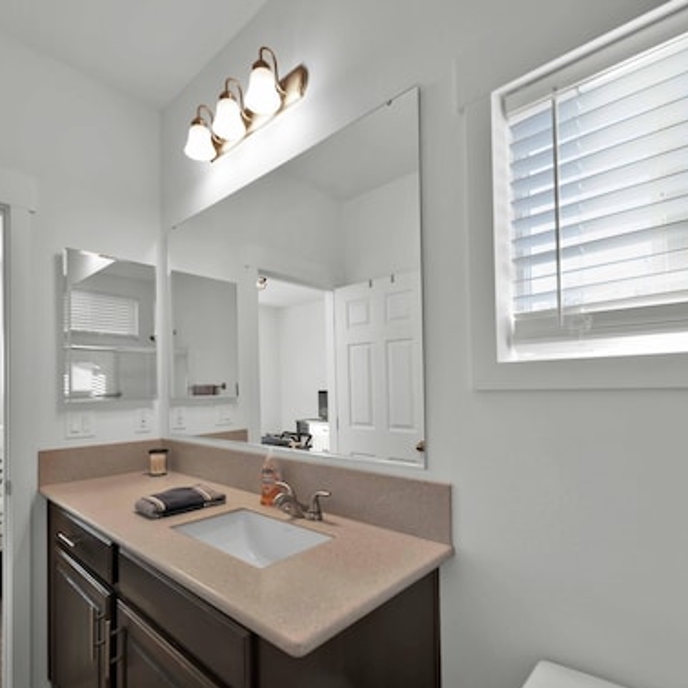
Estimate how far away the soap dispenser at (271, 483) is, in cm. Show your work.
Edge pixels: (271, 454), (269, 506)
Actual span: about 17.3 cm
Span in the image = sqrt((271 - 269)^2 + (506 - 454)^2) = 52 px
Focal length: about 430 px
Distance = focal length * actual span / span in the image = 430 * 17.3 / 52 = 143.1 cm
